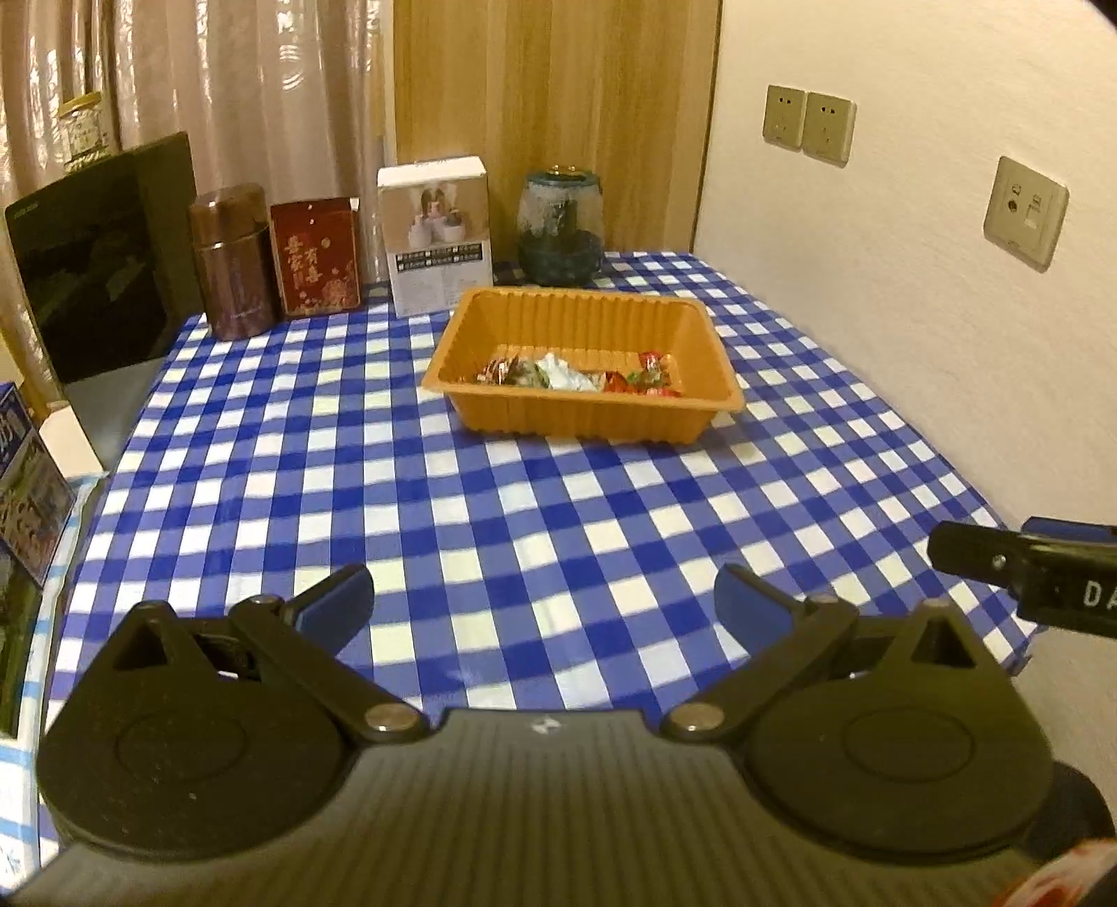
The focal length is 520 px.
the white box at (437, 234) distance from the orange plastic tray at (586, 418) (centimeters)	32.7
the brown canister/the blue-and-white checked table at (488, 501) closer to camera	blue-and-white checked table
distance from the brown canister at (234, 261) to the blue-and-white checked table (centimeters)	46.4
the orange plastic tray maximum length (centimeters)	27.7
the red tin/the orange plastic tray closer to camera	orange plastic tray
